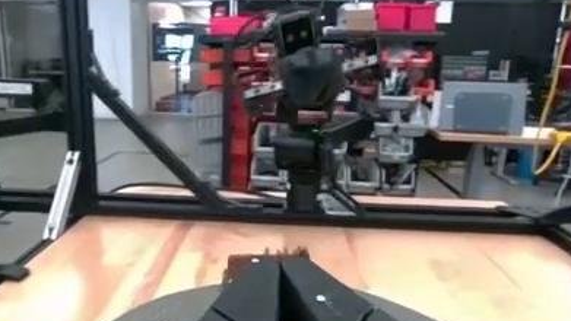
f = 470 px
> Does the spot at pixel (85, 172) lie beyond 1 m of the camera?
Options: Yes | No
No
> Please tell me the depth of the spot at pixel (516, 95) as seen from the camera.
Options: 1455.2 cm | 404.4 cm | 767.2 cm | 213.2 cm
213.2 cm
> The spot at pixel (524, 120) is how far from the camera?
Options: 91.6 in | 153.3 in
91.6 in
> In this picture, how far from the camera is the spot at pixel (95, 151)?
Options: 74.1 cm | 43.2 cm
74.1 cm
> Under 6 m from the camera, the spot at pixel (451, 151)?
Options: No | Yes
Yes
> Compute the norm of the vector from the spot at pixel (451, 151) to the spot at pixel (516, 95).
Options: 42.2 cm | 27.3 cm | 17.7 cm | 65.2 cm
42.2 cm
